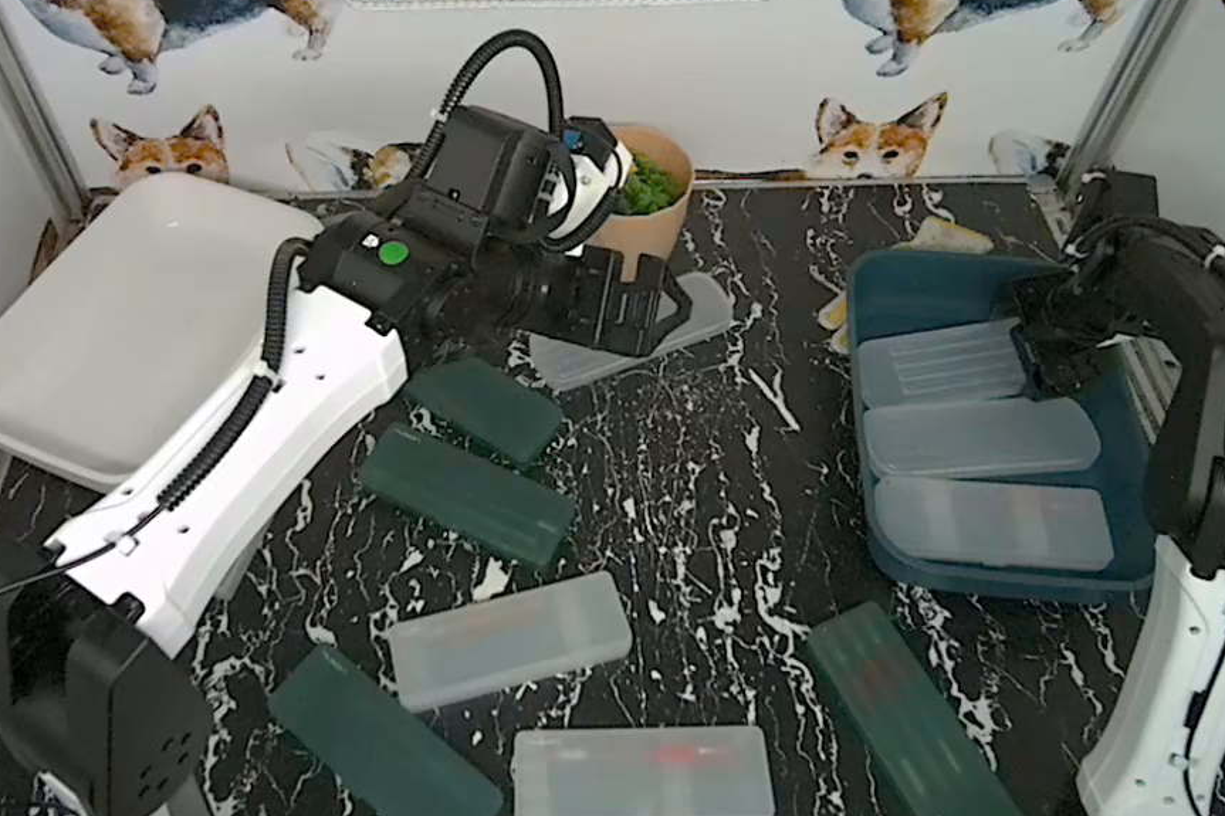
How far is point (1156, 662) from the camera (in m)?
0.633
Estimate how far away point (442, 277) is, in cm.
54.7
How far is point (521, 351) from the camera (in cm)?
109.2
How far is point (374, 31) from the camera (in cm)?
113.0
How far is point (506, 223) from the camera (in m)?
0.612
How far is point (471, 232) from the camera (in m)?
0.589
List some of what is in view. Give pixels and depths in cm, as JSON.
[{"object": "clear case with pens", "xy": [450, 652], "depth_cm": 88.7}, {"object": "clear case with red pen", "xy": [646, 775], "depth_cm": 82.4}, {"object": "white storage tray", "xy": [66, 366], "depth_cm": 109.0}]
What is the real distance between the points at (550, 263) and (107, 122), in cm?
74.8
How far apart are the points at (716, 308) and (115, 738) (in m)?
0.798
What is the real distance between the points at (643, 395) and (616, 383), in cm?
2.9
